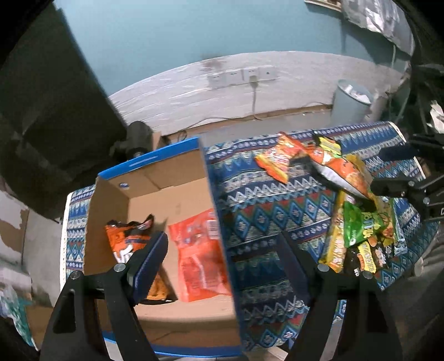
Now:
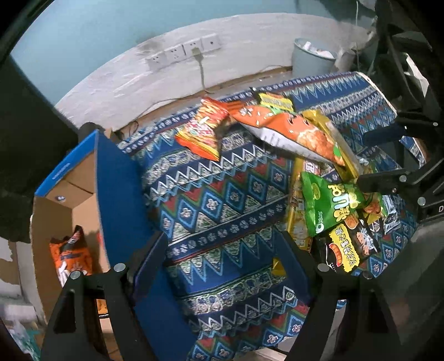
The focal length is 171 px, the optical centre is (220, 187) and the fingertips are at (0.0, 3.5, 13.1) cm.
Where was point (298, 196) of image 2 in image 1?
[340, 218]
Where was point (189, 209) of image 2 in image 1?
[263, 217]
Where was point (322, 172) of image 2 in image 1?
[357, 203]
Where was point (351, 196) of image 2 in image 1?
[375, 221]
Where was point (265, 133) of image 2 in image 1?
[325, 170]
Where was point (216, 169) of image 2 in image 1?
[284, 190]
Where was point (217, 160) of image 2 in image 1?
[286, 183]
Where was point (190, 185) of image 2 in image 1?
[265, 199]
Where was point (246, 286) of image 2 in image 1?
[289, 284]
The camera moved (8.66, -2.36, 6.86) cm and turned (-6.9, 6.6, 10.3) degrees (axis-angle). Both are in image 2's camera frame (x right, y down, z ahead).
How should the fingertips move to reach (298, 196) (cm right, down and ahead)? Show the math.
Same point in image 1: (340, 218)
Lens distortion: too large to triangulate
Estimated depth ≈ 19.7 cm
Right of the camera ≈ 9.7 cm
Down from the camera ≈ 1.2 cm
From the fingertips = (right, down, depth) - fingertips = (9.7, 1.2, 19.7) - (0.0, 3.5, 13.1) = (9.7, -2.3, 6.6) cm
Between the fingers? no
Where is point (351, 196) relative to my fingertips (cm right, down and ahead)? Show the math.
Same point in image 1: (375, 221)
Lens distortion: noticeable, but triangulation still works here
With the camera's turn undone = (375, 221) rotated by (6.9, -6.6, -10.3) degrees = (343, 174)
Shift in y = 174 - 196 = -22 px
Pixels from centre = 174 - 187 = -13 px
Depth = (focal length × move down - pixels from centre × move ahead) / shift = (171 × (-2.36) - (-13) × 6.86) / (-22) = (-403.56 - (-89.18)) / (-22) = -314.38 / (-22) = 14.3 cm
Right of the camera ≈ 13.9 cm
Down from the camera ≈ 1.0 cm
From the fingertips = (right, down, depth) - fingertips = (13.9, 1.0, 14.3) - (0.0, 3.5, 13.1) = (13.9, -2.5, 1.2) cm
Between the fingers? no
